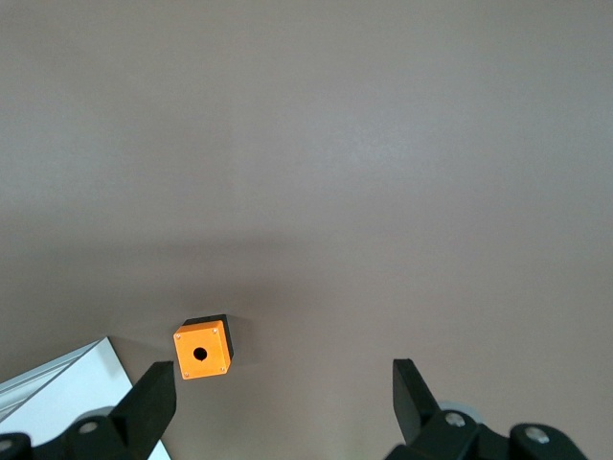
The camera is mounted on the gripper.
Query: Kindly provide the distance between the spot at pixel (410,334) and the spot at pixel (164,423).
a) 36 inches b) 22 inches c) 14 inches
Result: b) 22 inches
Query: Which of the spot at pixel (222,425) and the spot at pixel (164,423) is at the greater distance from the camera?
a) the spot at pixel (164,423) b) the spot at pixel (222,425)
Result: b) the spot at pixel (222,425)
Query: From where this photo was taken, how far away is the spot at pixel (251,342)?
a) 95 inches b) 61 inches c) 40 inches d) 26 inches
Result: d) 26 inches
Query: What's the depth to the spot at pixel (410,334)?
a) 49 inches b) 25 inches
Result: b) 25 inches
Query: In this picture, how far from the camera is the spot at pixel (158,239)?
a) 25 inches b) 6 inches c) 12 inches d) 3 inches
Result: a) 25 inches
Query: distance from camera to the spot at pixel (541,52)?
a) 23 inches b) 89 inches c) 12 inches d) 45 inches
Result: a) 23 inches
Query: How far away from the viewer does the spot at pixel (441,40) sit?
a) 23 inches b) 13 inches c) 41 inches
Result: a) 23 inches
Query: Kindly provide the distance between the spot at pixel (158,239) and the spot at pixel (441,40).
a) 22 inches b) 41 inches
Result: a) 22 inches
